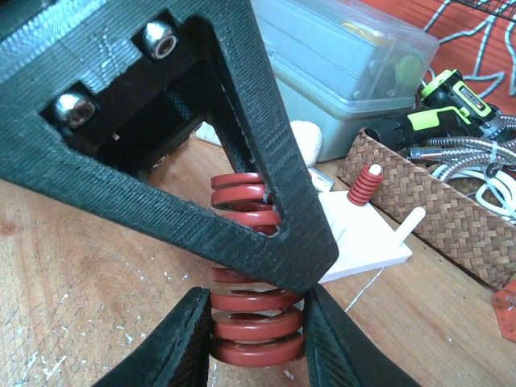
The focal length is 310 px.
[request] Does the red spring near column 364, row 187 measure less than 1.4 cm from side to side? (yes/no)
[reply] No.
